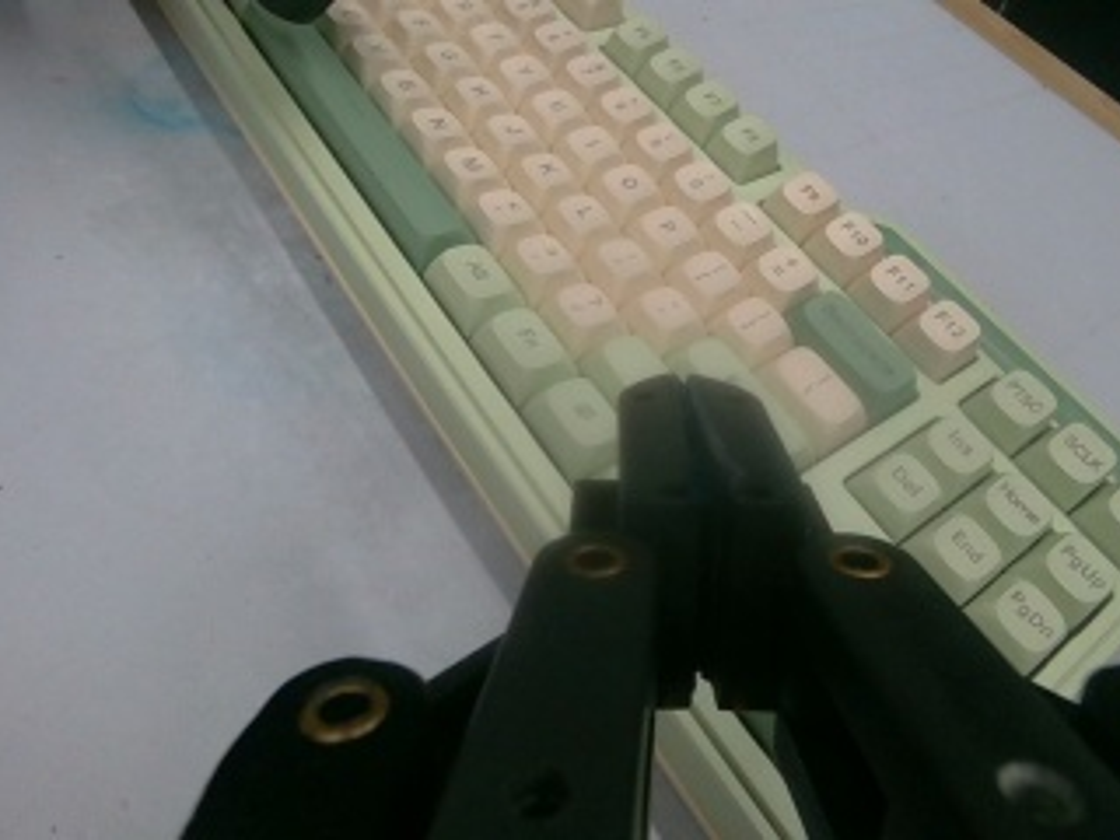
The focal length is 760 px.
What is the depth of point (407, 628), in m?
0.162
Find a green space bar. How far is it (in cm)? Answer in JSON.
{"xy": [425, 222], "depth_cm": 19.4}
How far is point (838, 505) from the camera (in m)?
0.177
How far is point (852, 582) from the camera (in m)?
0.070
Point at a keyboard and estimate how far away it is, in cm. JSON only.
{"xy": [579, 232], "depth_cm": 20.2}
